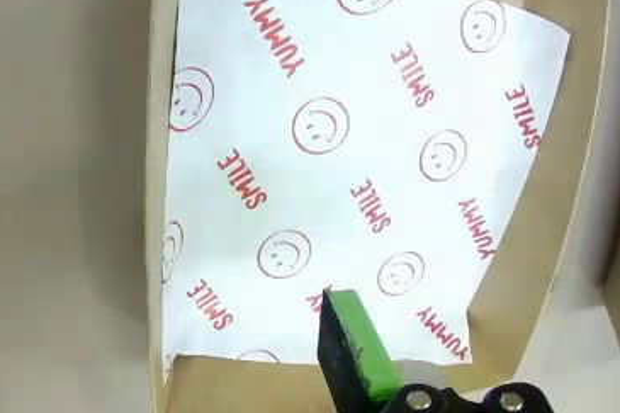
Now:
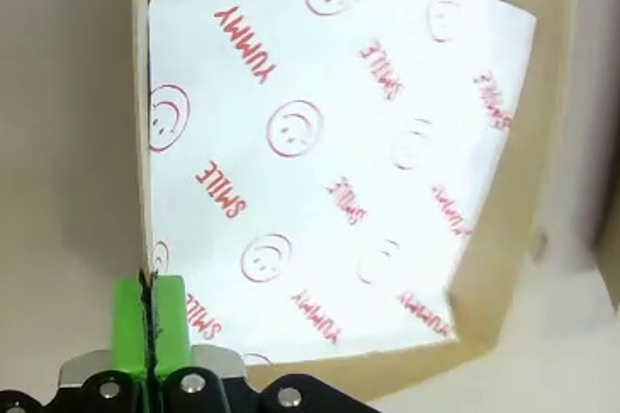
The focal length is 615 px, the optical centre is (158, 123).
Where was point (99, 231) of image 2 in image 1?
[106, 255]
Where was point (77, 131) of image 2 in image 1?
[89, 150]
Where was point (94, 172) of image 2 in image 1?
[104, 193]
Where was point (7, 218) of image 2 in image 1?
[11, 237]
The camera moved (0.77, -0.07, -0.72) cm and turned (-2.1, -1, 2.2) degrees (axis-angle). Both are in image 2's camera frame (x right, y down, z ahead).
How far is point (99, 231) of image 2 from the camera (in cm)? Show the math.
Match in image 1: (106, 255)
Lens distortion: small
Without the rotation = (106, 255) rotated by (2.1, 1, -2.2) degrees = (122, 233)
Shift in x = 122 - 99 = 23 px
Pixels from centre = 122 - 158 = -36 px
Depth = (focal length * move right - pixels from centre * move ahead) / shift = (615 * 0.77 - (-36) * (-0.72)) / 23 = (473.55 - 25.92) / 23 = 447.63 / 23 = 19.5 cm
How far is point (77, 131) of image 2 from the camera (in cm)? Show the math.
Match in image 1: (89, 150)
Lens distortion: small
Without the rotation = (89, 150) rotated by (2.1, 1, -2.2) degrees = (101, 130)
Shift in x = 101 - 77 = 24 px
Pixels from centre = 101 - 158 = -57 px
Depth = (focal length * move right - pixels from centre * move ahead) / shift = (615 * 0.77 - (-57) * (-0.72)) / 24 = (473.55 - 41.04) / 24 = 432.51 / 24 = 18.0 cm
